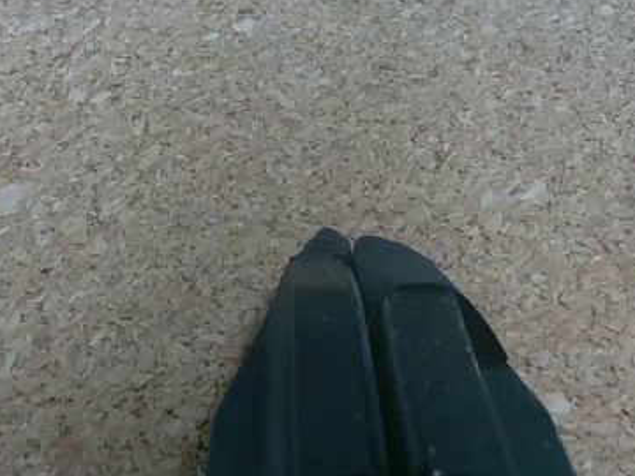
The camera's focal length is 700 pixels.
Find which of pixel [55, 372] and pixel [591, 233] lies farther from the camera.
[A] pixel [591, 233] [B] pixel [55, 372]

[A]

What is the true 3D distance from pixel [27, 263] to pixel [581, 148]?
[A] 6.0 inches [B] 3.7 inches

[B]

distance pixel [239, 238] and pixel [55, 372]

1.3 inches

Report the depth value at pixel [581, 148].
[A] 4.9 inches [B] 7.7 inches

[A]

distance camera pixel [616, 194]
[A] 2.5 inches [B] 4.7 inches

[B]

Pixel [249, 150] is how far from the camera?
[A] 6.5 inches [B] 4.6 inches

[B]

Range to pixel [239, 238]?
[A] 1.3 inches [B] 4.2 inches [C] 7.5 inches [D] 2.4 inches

[B]

